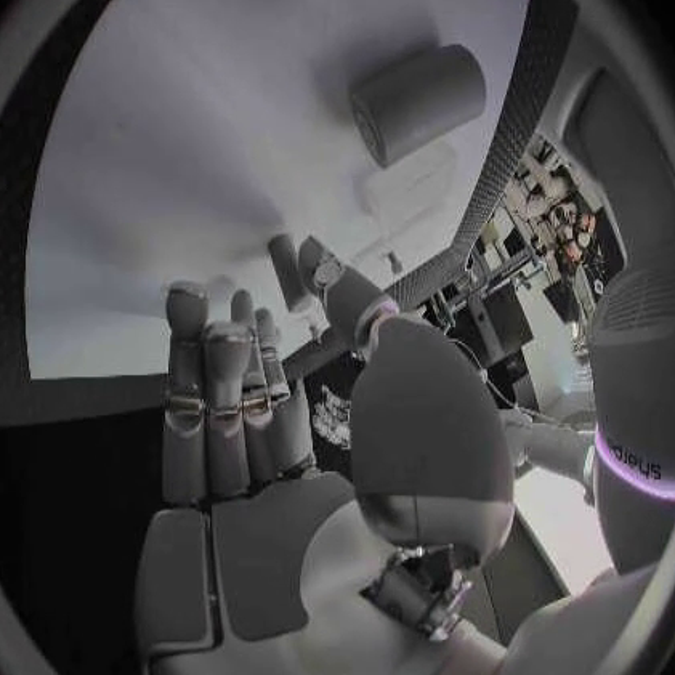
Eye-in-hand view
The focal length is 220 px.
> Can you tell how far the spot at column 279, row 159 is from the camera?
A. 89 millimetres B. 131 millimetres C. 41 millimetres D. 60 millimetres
A. 89 millimetres
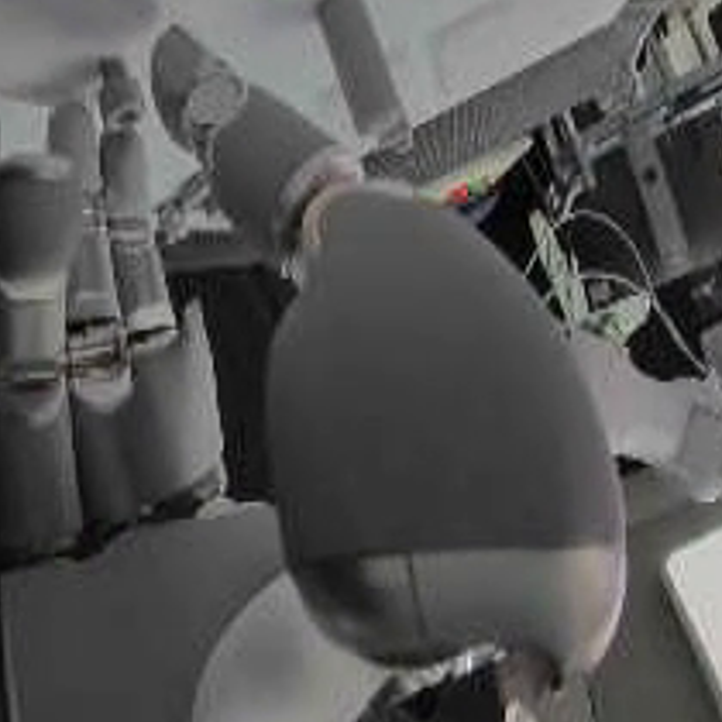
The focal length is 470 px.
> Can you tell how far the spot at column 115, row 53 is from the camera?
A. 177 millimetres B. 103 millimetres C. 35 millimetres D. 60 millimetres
B. 103 millimetres
